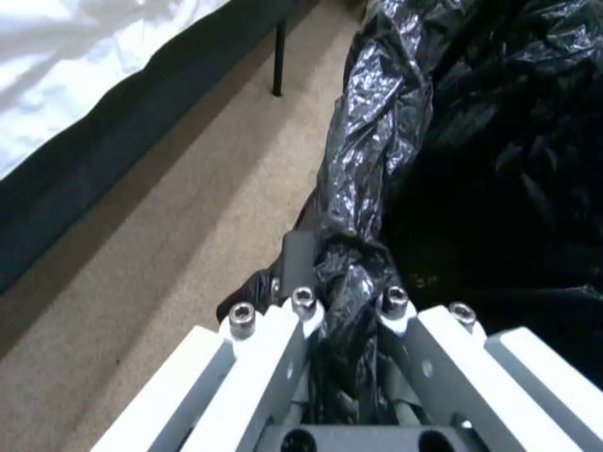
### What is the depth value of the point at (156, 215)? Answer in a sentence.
The point at (156, 215) sits about 24 inches away.

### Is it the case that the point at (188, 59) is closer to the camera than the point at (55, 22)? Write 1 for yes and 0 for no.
0

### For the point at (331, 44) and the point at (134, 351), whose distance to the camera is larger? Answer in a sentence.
The more distant is the point at (331, 44).

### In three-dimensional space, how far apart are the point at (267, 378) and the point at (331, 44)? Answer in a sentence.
I'd say 47 inches.

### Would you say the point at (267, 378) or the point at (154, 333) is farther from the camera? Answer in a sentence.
The more distant is the point at (154, 333).

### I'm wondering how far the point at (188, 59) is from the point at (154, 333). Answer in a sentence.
It's about 12 inches.

